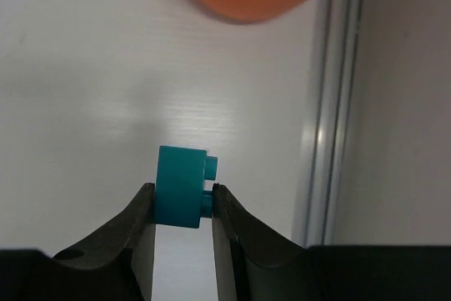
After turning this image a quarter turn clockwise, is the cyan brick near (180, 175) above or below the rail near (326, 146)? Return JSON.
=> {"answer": "above"}
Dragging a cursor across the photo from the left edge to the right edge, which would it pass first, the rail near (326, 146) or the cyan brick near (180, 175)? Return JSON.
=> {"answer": "the cyan brick"}
